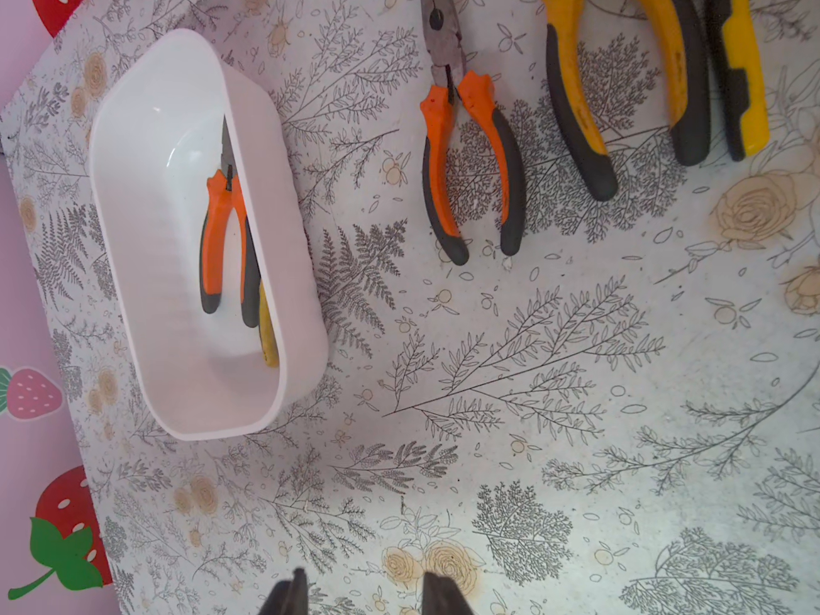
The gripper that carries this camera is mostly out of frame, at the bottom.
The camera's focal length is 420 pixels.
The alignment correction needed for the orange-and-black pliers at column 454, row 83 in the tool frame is 50 mm to the right and 114 mm up.
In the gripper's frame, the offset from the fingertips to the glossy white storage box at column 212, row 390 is 132 mm to the left, 94 mm down and 257 mm forward.
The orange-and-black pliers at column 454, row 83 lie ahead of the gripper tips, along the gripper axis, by 213 mm.
